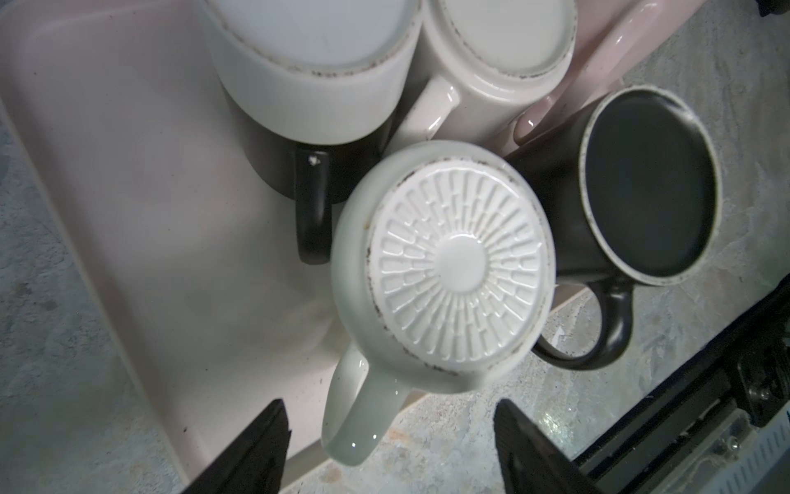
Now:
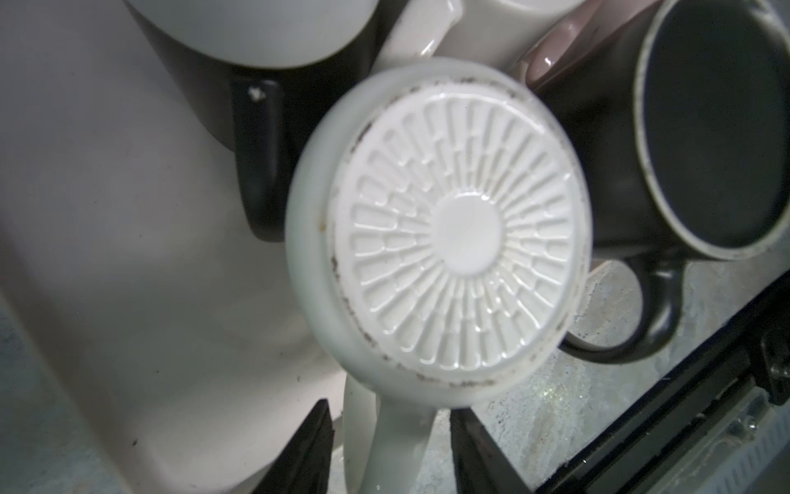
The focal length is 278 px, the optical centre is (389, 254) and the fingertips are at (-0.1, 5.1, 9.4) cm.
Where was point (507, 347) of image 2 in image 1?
[487, 348]
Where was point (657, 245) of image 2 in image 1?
[611, 273]
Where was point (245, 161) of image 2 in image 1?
[301, 205]
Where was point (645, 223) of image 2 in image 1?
[595, 257]
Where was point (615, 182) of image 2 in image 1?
[571, 227]
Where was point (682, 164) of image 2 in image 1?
[618, 215]
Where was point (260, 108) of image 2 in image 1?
[315, 170]
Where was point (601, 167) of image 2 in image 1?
[562, 216]
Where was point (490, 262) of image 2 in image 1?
[477, 284]
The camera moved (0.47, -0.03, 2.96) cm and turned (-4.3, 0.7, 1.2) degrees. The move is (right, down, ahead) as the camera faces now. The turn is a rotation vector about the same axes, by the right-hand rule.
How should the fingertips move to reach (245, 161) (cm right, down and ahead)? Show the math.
In image 1: (301, 205)
Lens distortion: small
Without the rotation = (301, 205) rotated by (4.3, -0.7, -1.2) degrees = (295, 185)
Parallax in x = 295 − 245 = 50 px
Pixels from centre = 295 − 389 = -94 px
Depth = (focal length × move right − pixels from centre × move ahead) / parallax = (278 × 0.47 − (-94) × 2.96) / 50 = (130.66 − (-278.24)) / 50 = 408.9 / 50 = 8.2 cm
Right of the camera ≈ -4.3 cm
Down from the camera ≈ -2.6 cm
Offset = (right, down, depth) − fingertips = (-4.3, -2.6, 8.2) − (-0.1, 5.1, 9.4) = (-4.2, -7.7, -1.2) cm
If I closed now, would that point be between the fingertips? no
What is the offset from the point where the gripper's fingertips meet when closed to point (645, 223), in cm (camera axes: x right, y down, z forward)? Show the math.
In image 1: (595, 257)
Lens distortion: small
Without the rotation = (595, 257) rotated by (4.3, -0.7, -1.2) degrees = (590, 232)
Parallax in x = 590 − 645 = -55 px
Pixels from centre = 590 − 389 = 201 px
Depth = (focal length × move right − pixels from centre × move ahead) / parallax = (278 × 0.47 − 201 × 2.96) / (-55) = (130.66 − 594.96) / (-55) = -464.3 / (-55) = 8.4 cm
Right of the camera = (x − centre x) × depth / focal length = (645 − 389) × 8.4 / 278 = 7.7 cm
Down from the camera = (y − centre y) × depth / focal length = (223 − 254) × 8.4 / 278 = -0.9 cm
Offset = (right, down, depth) − fingertips = (7.7, -0.9, 8.4) − (-0.1, 5.1, 9.4) = (7.8, -6.0, -1.0) cm
If I closed now, would that point be between the fingertips? no
